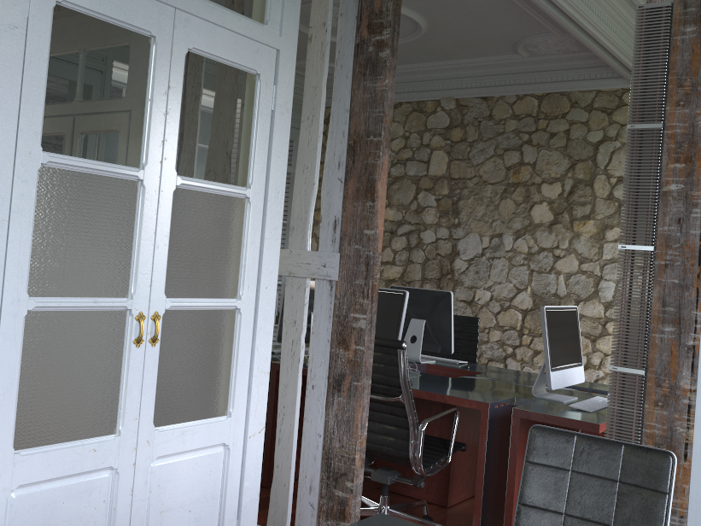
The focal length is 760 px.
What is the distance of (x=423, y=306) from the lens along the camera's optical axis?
4995 mm

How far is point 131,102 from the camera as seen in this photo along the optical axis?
2.50 metres

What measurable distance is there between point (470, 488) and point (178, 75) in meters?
3.07

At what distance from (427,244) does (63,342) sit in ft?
14.0

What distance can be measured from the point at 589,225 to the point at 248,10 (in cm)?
346

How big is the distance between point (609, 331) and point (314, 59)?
318 cm

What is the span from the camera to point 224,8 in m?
2.78

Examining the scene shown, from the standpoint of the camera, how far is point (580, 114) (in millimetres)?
5587

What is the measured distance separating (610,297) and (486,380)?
1546 mm

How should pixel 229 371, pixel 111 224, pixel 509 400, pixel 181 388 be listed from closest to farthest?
pixel 111 224, pixel 181 388, pixel 229 371, pixel 509 400

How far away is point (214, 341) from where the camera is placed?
287cm

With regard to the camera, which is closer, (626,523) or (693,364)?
(626,523)

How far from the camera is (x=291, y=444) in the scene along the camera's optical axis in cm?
338

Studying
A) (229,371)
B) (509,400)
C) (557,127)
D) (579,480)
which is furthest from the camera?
(557,127)

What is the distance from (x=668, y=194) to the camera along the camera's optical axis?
2365 millimetres

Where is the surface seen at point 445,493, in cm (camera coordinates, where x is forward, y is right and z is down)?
(435, 54, 132)

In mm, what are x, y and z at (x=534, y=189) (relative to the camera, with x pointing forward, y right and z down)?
(5781, 1421, -571)

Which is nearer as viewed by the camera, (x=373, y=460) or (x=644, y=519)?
(x=644, y=519)

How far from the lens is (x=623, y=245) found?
243 centimetres

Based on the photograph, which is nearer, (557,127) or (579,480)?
(579,480)

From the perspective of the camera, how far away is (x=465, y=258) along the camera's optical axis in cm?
612

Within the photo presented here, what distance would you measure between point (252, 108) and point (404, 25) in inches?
99.4

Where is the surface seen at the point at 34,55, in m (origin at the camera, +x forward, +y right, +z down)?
(2.21, -0.91, -0.60)
